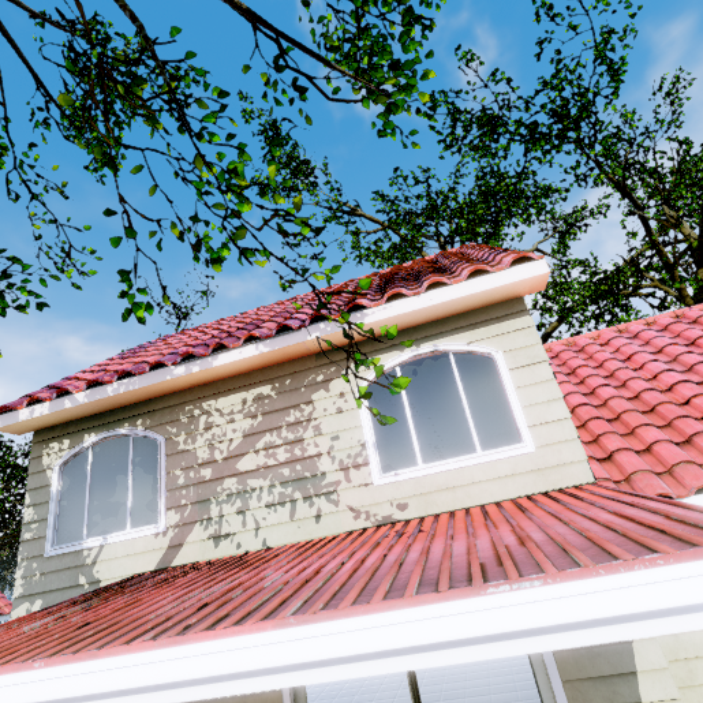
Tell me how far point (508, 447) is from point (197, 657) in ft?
13.4

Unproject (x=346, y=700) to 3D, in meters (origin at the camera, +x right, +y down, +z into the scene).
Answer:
(-0.12, 7.73, 9.77)

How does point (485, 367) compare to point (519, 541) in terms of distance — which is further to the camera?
point (485, 367)

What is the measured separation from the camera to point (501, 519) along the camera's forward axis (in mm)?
4011

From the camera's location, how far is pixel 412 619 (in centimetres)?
217

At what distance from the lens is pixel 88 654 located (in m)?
2.52

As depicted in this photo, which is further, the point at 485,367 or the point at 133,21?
the point at 485,367

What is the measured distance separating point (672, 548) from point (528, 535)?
1.06 metres

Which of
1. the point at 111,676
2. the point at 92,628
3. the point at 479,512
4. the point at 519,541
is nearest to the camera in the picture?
the point at 111,676

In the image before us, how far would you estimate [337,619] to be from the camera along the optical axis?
225cm

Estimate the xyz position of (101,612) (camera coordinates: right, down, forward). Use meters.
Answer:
(-2.13, 2.22, 3.75)

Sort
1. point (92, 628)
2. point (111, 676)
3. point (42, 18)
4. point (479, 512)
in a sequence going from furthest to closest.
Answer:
point (42, 18) > point (479, 512) > point (92, 628) > point (111, 676)

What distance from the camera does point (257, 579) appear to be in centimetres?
362

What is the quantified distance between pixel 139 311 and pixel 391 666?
348 cm

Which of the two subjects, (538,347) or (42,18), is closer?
(538,347)

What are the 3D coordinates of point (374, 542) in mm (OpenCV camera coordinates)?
(221, 1818, 4183)

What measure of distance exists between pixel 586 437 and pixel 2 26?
11.1 m

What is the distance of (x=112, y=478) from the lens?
6.64 meters

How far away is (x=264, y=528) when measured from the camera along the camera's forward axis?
5739mm

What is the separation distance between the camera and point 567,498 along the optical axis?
4.34 metres

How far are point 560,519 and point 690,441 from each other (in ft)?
12.7

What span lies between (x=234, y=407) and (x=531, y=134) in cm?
972

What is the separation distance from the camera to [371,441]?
18.8 feet
